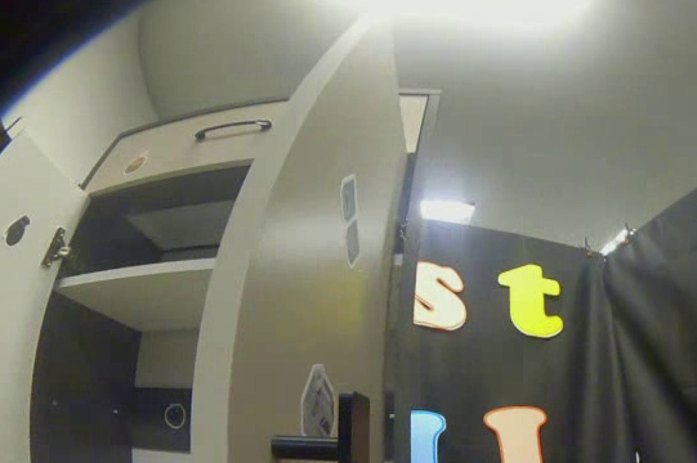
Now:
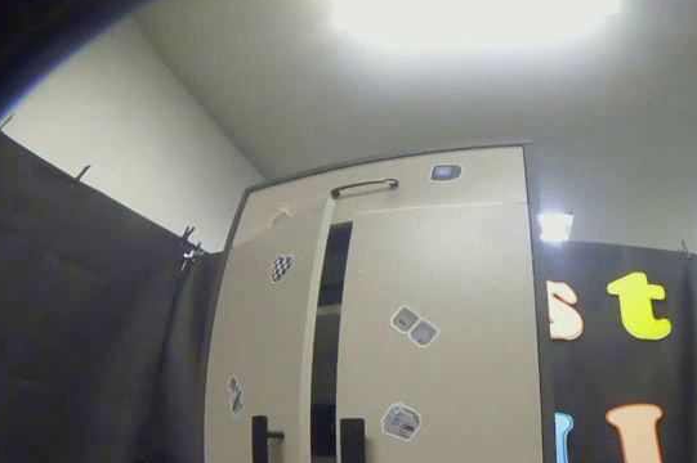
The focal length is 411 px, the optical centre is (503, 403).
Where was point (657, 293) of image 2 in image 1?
[552, 289]
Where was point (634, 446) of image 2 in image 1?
[514, 453]
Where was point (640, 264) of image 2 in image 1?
[537, 256]
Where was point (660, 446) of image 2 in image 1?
[542, 454]
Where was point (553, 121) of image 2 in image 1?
[474, 108]
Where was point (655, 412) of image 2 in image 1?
[538, 416]
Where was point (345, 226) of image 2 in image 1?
[200, 171]
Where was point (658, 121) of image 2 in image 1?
[584, 120]
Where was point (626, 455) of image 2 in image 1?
out of view
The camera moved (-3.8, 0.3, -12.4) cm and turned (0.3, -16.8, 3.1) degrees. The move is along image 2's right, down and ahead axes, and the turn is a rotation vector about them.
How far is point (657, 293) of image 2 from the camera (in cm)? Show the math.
In image 1: (552, 289)
Lens distortion: too large to triangulate
Estimated depth: about 123.6 cm
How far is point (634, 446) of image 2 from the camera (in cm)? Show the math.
In image 1: (514, 453)
Lens distortion: too large to triangulate
Estimated depth: about 107.4 cm
